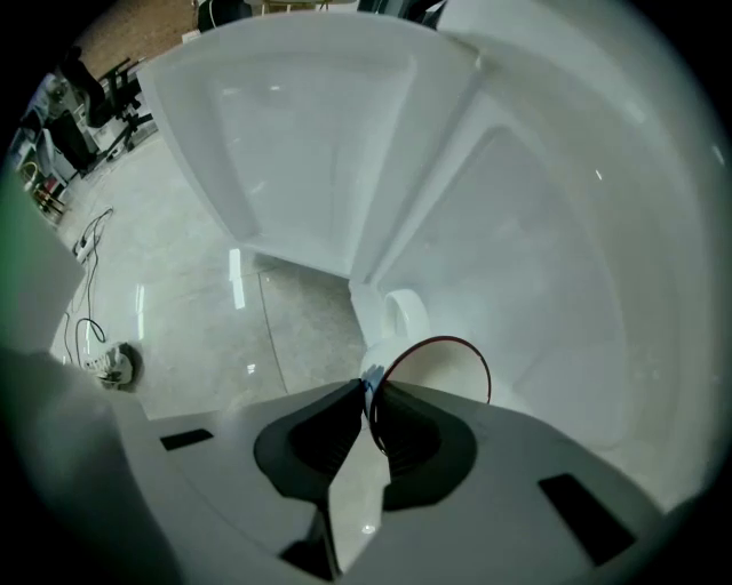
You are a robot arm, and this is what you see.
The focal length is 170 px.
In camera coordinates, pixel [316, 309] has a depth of fourteen inches.
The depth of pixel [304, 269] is fifteen inches.
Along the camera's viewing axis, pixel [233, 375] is eleven inches out.
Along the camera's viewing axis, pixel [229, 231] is ten inches out.
